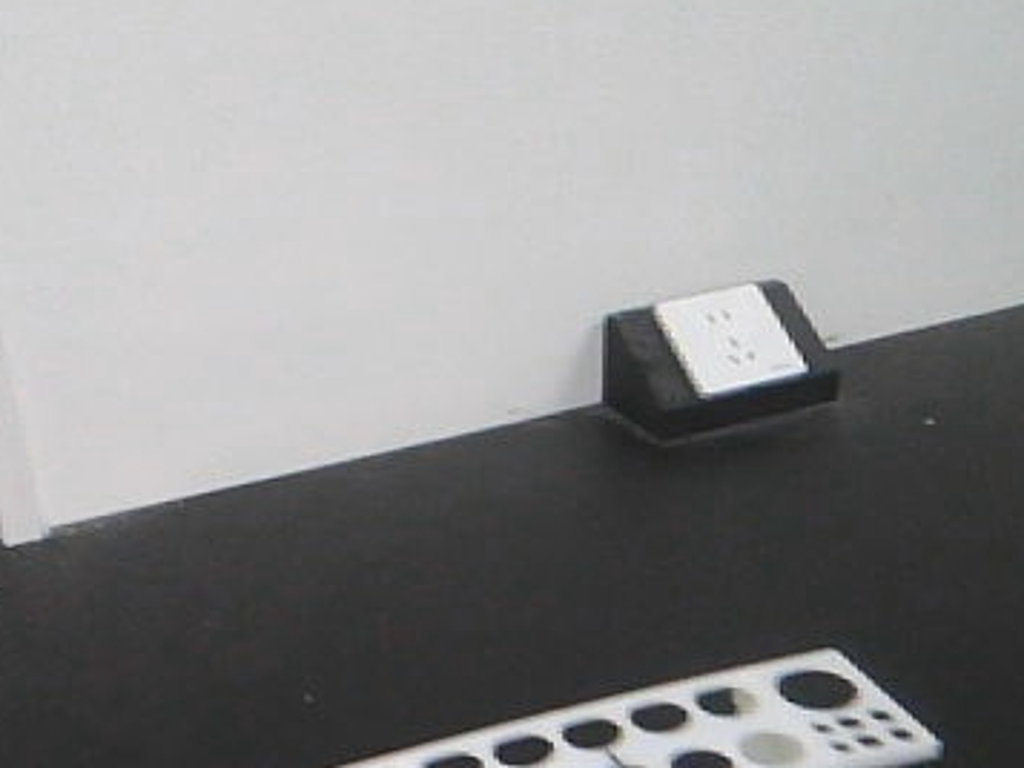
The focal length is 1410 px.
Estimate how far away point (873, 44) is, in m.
1.01
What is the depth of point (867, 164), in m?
1.05
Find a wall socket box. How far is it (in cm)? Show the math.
Position in the image: (698, 365)
Opposite edges: (606, 387), (818, 338)
Apparent span = √((818 − 606)² + (387 − 338)²) = 218 px
Physical span ≈ 15.4 cm
Depth = focal length × physical span / apparent span = 1410 × 15.4 / 218 = 99.6 cm
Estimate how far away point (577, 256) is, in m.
0.99
